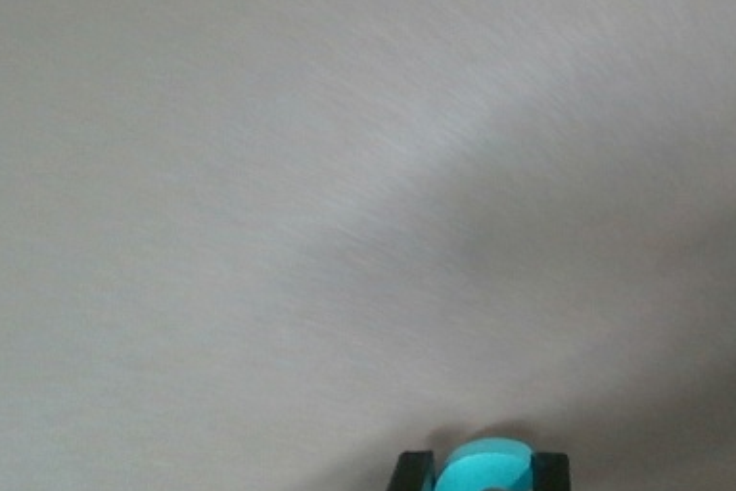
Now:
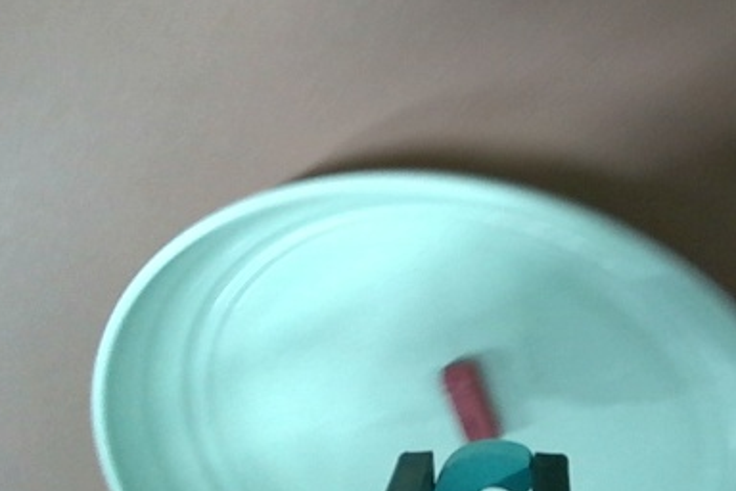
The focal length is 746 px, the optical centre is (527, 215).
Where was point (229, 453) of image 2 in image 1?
out of view
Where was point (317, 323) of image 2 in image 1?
out of view
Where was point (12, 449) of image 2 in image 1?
out of view
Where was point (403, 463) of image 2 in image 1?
on the gripper
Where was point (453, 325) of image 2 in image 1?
out of view
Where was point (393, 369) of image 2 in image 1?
out of view
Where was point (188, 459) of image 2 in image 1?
out of view
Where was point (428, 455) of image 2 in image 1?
on the gripper
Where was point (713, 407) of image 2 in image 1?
out of view
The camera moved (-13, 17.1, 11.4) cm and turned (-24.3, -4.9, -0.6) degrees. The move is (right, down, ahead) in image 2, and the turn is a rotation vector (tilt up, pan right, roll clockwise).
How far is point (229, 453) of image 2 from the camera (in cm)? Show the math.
Same point in image 1: out of view, so can't triangulate
Depth by eye: about 22.0 cm
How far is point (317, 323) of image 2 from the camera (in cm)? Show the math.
Same point in image 1: out of view, so can't triangulate
Depth by eye: about 19.7 cm
